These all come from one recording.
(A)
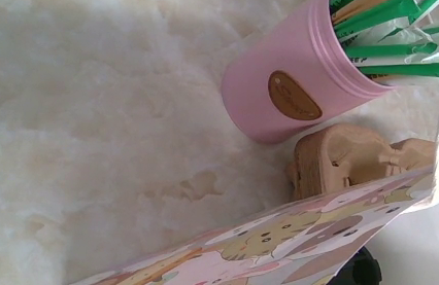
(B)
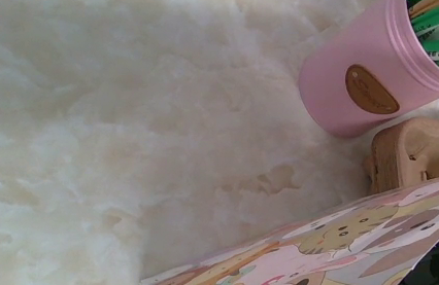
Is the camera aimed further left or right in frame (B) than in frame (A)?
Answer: left
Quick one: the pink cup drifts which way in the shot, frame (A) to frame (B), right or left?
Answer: right
